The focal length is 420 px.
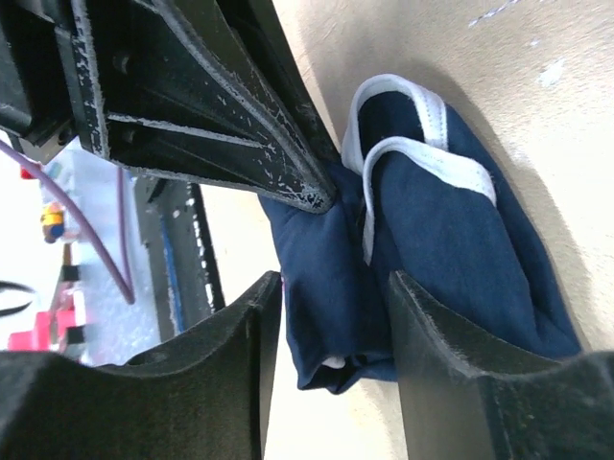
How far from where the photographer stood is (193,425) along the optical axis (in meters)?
0.062

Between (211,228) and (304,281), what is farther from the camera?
(211,228)

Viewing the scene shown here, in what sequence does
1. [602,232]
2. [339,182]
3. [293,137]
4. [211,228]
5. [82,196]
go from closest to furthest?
[602,232] < [293,137] < [339,182] < [211,228] < [82,196]

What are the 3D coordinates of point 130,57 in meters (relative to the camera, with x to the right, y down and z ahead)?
(-0.051, -0.051, 0.126)

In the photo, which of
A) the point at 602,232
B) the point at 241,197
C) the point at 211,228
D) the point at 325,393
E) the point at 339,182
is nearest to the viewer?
the point at 602,232

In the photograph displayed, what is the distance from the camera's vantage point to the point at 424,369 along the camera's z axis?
8.9 cm

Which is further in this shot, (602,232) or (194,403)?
(602,232)

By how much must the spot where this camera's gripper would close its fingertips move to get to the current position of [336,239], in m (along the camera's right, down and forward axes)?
(0.000, -0.014, 0.004)

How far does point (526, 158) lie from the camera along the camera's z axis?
0.114 meters

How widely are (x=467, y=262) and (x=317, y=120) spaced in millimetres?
74

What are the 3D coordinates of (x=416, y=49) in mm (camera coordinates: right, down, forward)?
(40, -65, 147)

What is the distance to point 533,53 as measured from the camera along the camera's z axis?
112 mm

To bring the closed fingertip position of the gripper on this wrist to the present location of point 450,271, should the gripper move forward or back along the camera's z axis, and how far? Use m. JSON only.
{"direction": "back", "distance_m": 0.027}

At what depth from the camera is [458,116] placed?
12.6cm

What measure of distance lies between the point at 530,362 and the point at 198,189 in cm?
29.2

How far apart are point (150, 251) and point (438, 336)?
0.358 meters

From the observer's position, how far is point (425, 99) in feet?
0.422

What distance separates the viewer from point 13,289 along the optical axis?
7.856 ft

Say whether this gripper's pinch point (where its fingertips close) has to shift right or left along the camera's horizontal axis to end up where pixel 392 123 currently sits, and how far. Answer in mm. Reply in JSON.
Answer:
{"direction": "right", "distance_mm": 20}

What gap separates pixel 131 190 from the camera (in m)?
0.458

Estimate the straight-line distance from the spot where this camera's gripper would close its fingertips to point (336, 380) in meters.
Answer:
0.037

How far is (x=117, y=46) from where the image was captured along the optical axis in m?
0.120

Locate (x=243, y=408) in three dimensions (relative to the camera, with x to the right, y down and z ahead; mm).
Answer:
(-14, 39, 92)

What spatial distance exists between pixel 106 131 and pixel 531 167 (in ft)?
0.425

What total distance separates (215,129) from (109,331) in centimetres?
49.0

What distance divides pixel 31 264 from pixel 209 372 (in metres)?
2.839

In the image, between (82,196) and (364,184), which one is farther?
(82,196)
